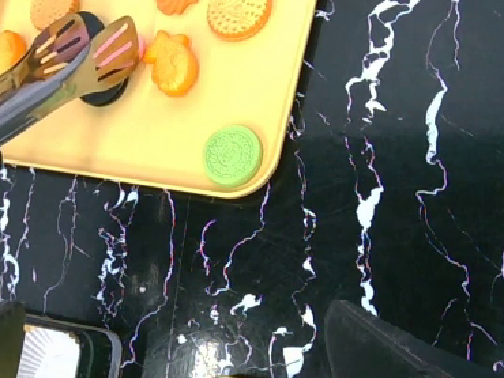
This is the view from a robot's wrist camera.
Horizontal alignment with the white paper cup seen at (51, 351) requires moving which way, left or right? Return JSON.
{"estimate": "left"}
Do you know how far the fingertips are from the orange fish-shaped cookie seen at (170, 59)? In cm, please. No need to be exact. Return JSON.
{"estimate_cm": 30}
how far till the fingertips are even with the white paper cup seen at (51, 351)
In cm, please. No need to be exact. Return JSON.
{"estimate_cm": 11}
